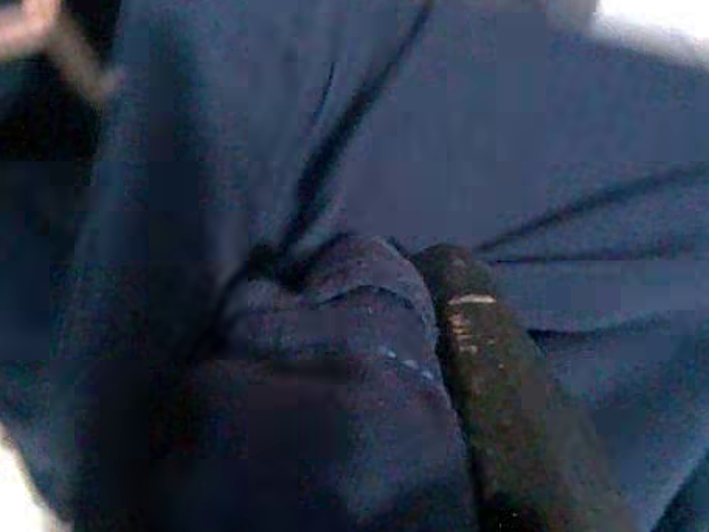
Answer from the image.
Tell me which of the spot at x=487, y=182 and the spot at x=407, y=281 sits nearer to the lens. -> The spot at x=407, y=281
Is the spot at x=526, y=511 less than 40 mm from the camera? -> No
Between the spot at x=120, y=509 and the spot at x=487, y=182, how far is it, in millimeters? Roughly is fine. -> 78 mm
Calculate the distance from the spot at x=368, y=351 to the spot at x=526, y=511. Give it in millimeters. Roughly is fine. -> 20 mm
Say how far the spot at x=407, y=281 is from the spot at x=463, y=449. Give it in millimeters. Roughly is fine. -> 22 mm
